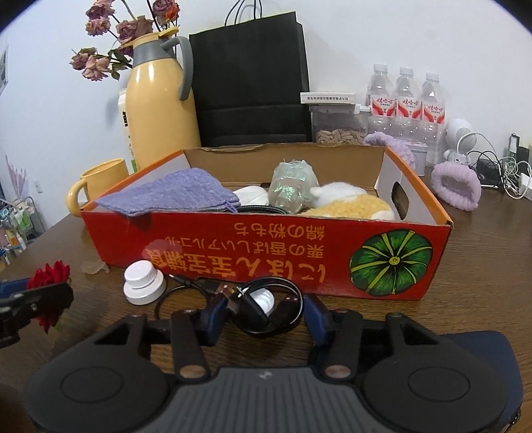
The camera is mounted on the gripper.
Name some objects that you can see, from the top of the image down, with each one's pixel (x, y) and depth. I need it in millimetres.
white plastic bottle cap: [377, 67]; 404 mm
black paper bag: [250, 77]; 430 mm
white plastic bottle cap: [434, 77]; 365 mm
clear plastic water bottle: [380, 97]; 426 mm
clear plastic water bottle: [408, 108]; 414 mm
yellow thermos jug: [161, 112]; 368 mm
clear plastic water bottle: [431, 131]; 424 mm
purple fluffy scrunchie: [399, 146]; 335 mm
yellow mug: [95, 181]; 351 mm
purple fluffy scrunchie: [457, 185]; 289 mm
purple cloth: [192, 189]; 256 mm
yellow white plush toy: [334, 200]; 225 mm
red cardboard box: [399, 259]; 150 mm
white plastic bottle cap: [144, 284]; 194 mm
white plastic bottle cap: [265, 299]; 165 mm

